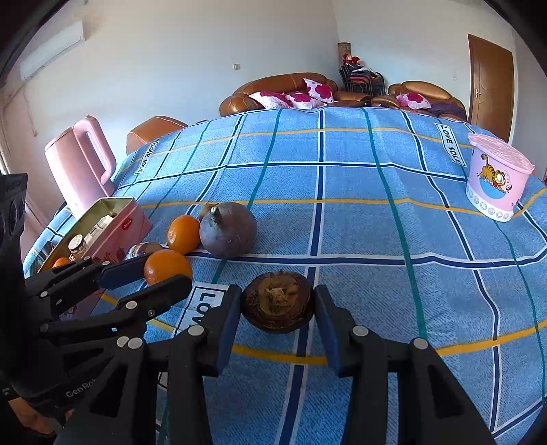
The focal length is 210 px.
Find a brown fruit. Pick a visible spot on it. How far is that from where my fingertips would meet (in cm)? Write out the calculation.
Where the fingertips would meet: at (277, 293), depth ~ 12.9 cm
Brown fruit: at (278, 300), depth ~ 10.5 cm
Ahead = object depth - fingertip depth = 10.5 - 12.9 = -2.4 cm
Right of the fingertips ~ 0.0 cm
Down from the fingertips ~ -0.3 cm
Total distance = sqrt(ahead**2 + right**2 + down**2) = sqrt((-2.4)**2 + 0.0**2 + (-0.3)**2) = 2.4 cm
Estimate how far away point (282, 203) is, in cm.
22.6
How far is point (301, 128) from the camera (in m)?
0.310
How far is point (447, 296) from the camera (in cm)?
11.0
